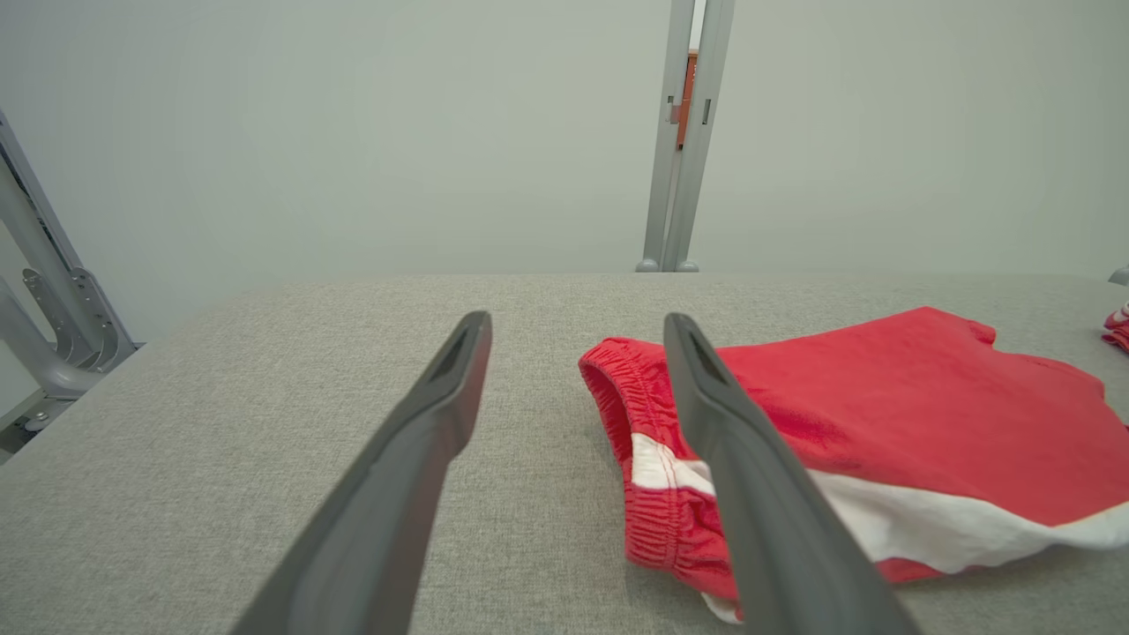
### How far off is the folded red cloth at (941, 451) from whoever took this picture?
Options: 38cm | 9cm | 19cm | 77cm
19cm

